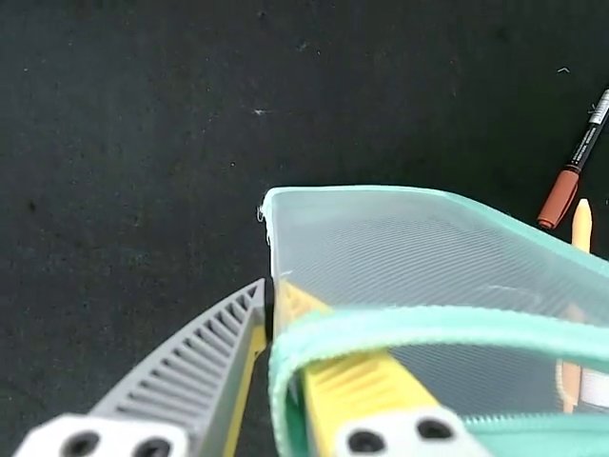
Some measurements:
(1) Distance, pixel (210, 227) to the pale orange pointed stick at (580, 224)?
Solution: 9.8 inches
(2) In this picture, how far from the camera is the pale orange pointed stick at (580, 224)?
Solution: 11.5 inches
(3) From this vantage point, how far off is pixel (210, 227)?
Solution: 11.5 inches
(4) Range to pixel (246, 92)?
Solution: 11.9 inches
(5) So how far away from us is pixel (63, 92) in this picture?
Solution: 11.9 inches
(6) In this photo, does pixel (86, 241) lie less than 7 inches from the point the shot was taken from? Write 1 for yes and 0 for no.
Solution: 0
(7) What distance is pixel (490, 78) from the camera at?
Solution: 12.0 inches
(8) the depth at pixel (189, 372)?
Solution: 3.6 inches
